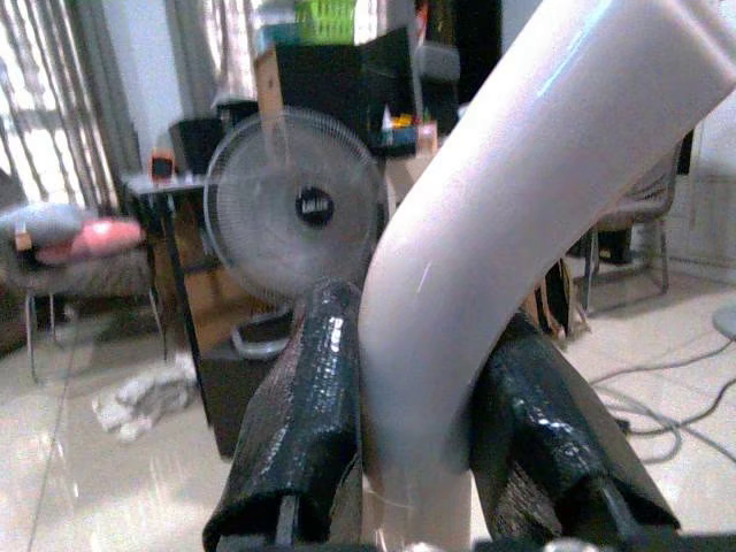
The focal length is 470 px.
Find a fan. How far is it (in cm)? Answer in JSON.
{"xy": [294, 192], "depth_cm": 97.4}
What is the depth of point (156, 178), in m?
1.19
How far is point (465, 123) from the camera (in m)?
0.06
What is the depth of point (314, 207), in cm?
96.8
